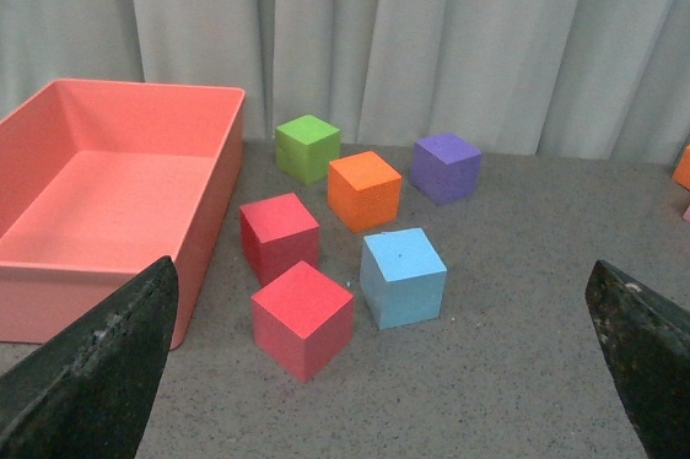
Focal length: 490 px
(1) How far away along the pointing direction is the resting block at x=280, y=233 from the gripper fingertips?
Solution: About 290 millimetres
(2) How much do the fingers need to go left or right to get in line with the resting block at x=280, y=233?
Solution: 58 millimetres left
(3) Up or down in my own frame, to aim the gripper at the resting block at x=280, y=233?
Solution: Down
